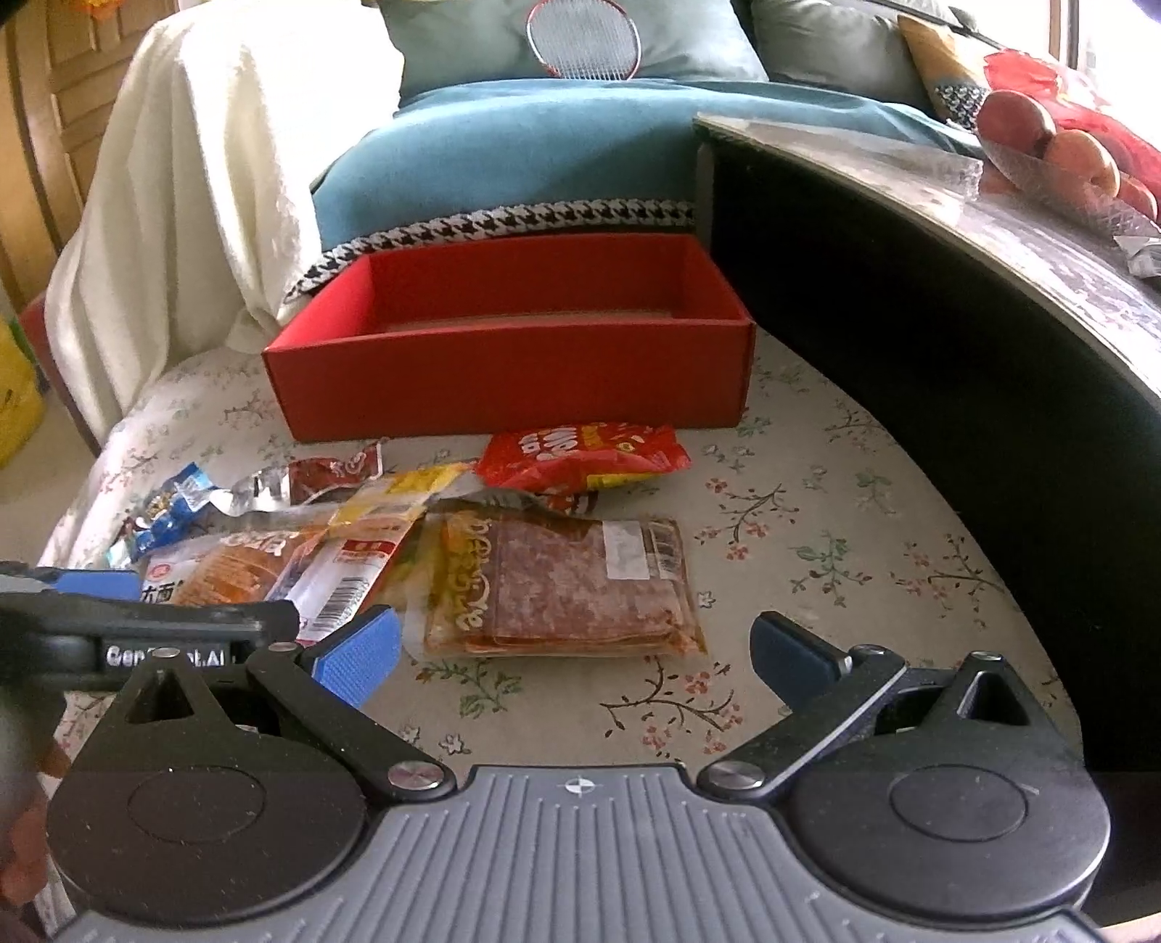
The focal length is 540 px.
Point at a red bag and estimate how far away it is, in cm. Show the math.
Location: (566, 460)
Edges: (475, 469), (682, 448)
Size in the image = sqrt((682 - 475)**2 + (469 - 448)**2) = 208 px
Physical size ~ 10.7 cm
Distance = focal length * physical size / size in the image = 540 * 10.7 / 208 = 27.8 cm
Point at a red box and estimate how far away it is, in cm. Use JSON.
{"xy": [530, 332], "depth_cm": 27.8}
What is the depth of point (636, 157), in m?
0.413
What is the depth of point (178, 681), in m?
0.064
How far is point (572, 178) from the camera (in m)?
0.411
